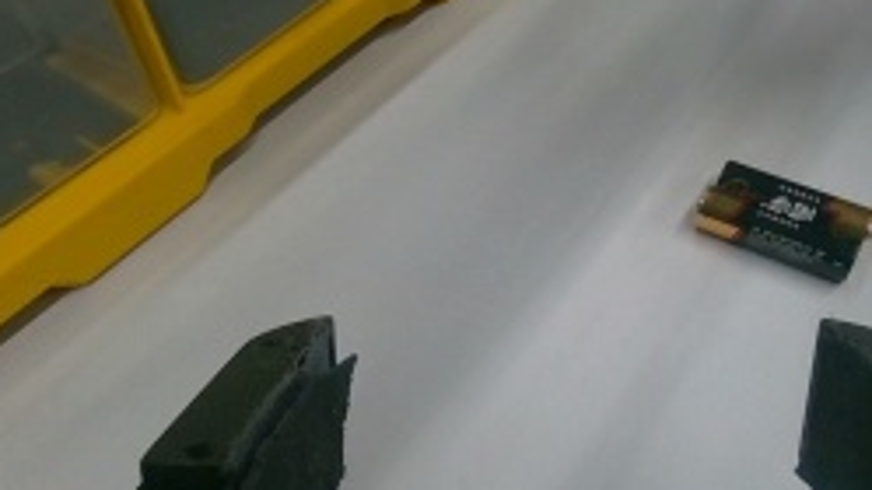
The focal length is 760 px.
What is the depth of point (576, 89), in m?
0.30
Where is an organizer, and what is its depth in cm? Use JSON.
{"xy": [29, 54], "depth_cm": 20.5}
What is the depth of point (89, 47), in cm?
21.7
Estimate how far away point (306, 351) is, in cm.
8.9
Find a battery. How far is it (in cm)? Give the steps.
Location: (761, 211)
Edge pixels: (704, 189), (858, 247)
Apparent size = sqrt((858 - 704)**2 + (247 - 189)**2) = 165 px
Physical size ~ 5.0 cm
Depth = focal length * physical size / apparent size = 760 * 5.0 / 165 = 23.0 cm
